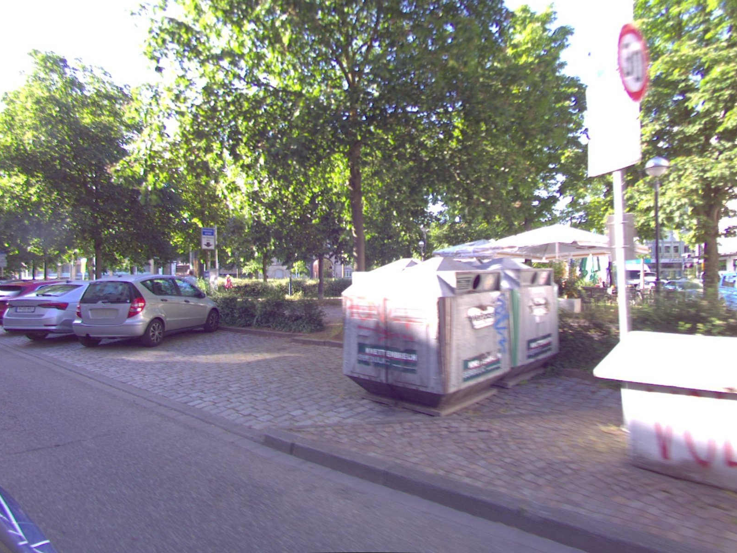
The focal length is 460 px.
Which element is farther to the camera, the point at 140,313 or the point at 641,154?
the point at 140,313

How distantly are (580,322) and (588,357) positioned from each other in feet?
2.64

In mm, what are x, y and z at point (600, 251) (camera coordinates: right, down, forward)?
(8386, -879, 16580)

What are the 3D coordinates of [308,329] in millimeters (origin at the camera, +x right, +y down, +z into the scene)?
(-1416, 1232, 10957)

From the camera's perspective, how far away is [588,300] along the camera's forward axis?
698 cm

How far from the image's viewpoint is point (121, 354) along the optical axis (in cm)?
970

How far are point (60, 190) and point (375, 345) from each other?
614 inches

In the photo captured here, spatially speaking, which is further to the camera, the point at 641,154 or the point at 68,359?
the point at 68,359

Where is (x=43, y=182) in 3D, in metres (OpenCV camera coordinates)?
(-12.38, -3.48, 17.51)

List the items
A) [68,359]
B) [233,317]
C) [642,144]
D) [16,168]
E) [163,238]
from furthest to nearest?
[163,238] → [16,168] → [233,317] → [68,359] → [642,144]

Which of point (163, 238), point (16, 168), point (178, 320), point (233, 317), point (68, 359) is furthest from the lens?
point (163, 238)

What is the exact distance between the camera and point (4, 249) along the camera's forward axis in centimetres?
2542

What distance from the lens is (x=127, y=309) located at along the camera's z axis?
31.9ft

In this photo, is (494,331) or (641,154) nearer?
(641,154)

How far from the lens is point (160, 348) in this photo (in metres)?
10.2

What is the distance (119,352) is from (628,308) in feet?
31.9

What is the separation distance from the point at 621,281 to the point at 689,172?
1046 inches

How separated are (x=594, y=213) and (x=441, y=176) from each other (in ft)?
82.8

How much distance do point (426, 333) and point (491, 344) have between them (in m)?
0.95

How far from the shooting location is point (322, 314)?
1100 centimetres

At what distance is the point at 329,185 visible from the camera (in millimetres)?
13014

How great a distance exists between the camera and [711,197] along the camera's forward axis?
583 inches

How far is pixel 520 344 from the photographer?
223 inches
